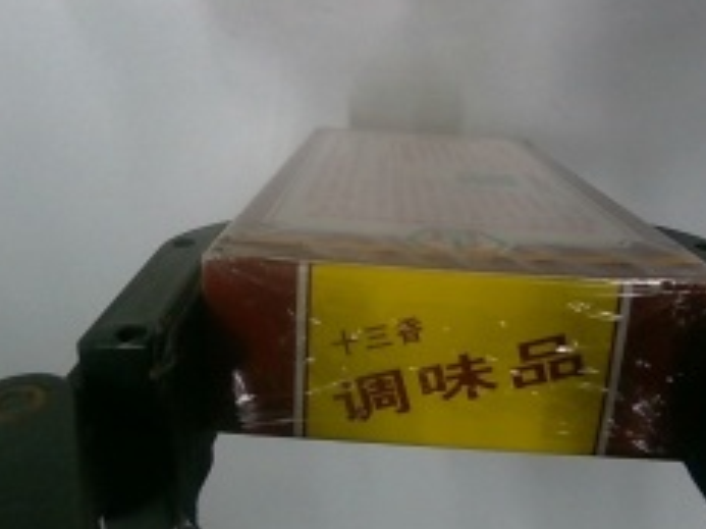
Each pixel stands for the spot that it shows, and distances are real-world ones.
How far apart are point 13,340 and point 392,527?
6.23 inches

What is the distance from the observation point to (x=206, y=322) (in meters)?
0.075

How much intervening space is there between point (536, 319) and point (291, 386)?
27mm

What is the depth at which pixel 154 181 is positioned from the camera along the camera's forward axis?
0.223 meters

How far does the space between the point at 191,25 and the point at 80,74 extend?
0.039 meters

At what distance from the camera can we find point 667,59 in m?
0.206

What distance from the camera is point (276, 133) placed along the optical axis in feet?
0.711

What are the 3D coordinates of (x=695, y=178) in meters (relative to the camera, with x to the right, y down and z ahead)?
(0.114, -0.029, 0.217)

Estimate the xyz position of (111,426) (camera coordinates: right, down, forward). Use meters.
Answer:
(-0.025, 0.017, 0.070)

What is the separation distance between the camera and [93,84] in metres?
0.214

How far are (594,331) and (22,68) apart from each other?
0.207 m

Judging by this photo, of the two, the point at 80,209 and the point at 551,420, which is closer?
the point at 551,420

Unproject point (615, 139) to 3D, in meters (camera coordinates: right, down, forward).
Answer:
(0.086, -0.041, 0.214)

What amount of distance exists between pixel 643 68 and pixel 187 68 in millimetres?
145

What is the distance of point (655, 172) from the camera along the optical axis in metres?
0.217

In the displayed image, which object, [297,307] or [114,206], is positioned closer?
[297,307]

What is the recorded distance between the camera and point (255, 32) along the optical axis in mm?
207

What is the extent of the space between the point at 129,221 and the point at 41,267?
0.037 metres

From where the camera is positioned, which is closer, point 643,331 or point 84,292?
point 643,331

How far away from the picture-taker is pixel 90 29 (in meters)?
0.209

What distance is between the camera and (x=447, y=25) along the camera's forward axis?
0.205 m
